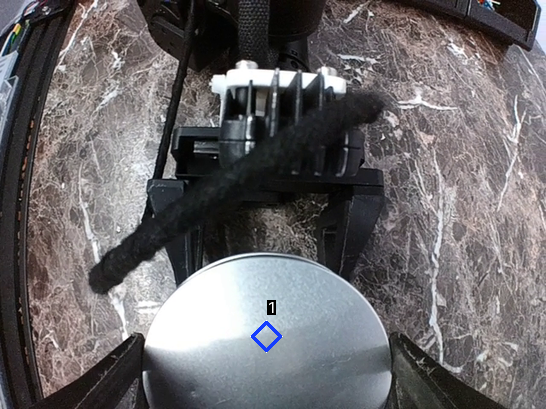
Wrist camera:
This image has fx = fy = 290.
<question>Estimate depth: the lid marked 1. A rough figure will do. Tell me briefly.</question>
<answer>Approximately 8 cm.</answer>
